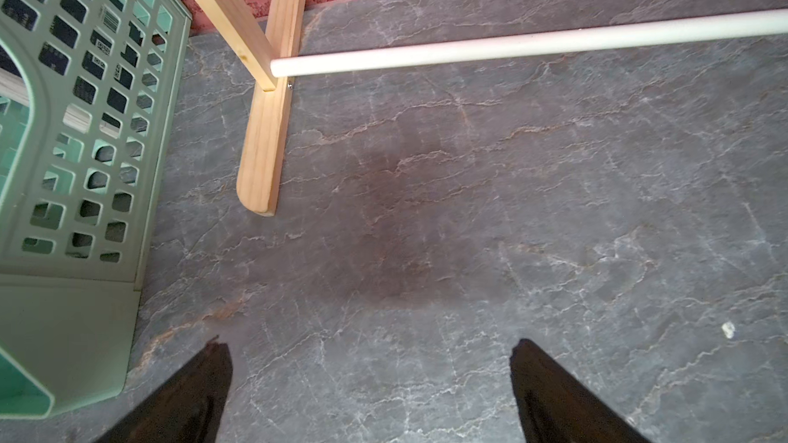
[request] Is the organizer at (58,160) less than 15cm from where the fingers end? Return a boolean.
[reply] false
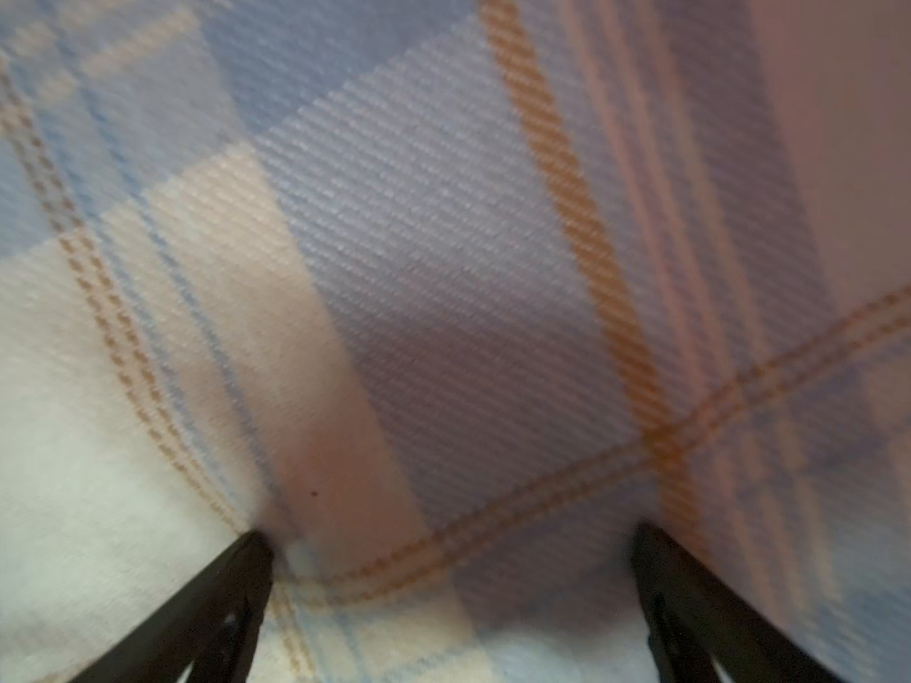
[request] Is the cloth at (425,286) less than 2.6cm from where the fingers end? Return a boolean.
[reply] false
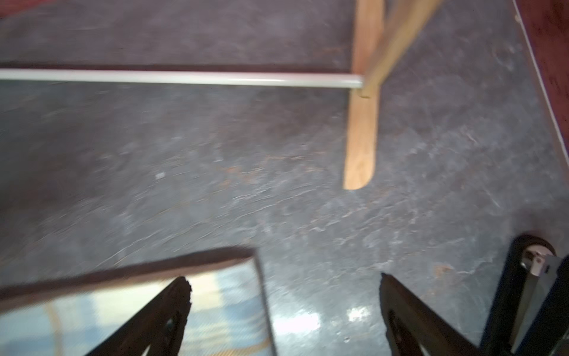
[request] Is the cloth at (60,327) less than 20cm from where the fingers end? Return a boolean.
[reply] false
